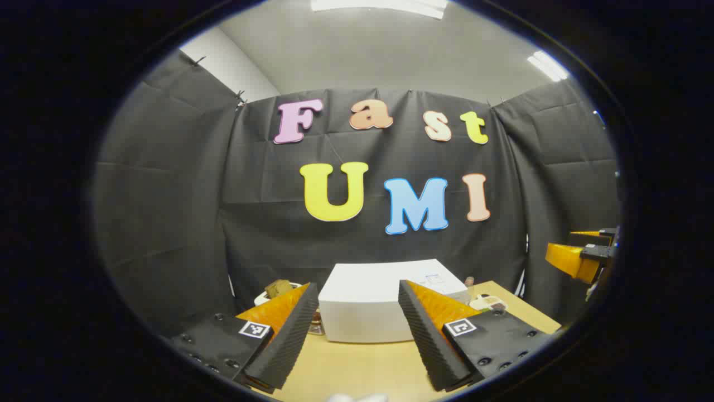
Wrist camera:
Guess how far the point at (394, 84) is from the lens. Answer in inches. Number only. 66.2
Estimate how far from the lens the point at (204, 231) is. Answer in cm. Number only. 65.5
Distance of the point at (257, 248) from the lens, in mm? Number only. 808
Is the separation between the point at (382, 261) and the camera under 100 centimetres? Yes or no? yes
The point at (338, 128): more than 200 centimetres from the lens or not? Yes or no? no
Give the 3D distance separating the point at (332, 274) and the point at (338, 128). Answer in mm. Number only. 856
